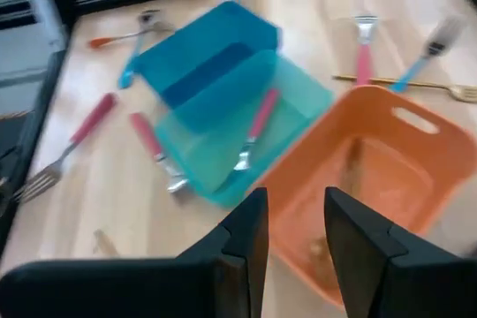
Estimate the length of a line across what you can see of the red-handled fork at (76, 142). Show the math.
Real size ≈ 19.0 cm
Opposite edges: (23, 201), (116, 100)
Size in the image = √((116 − 23)² + (201 − 100)²) = 137 px
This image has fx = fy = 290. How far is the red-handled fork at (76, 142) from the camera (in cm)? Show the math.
Distance = focal length × real size ÷ size in the image = 290 × 19.0 ÷ 137 = 40.2 cm
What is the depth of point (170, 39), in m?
0.416
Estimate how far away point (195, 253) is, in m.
0.061
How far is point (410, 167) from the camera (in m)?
0.339
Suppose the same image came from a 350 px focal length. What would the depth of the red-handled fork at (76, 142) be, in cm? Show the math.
Distance = focal length × real size ÷ size in the image = 350 × 19.0 ÷ 137 = 48.5 cm
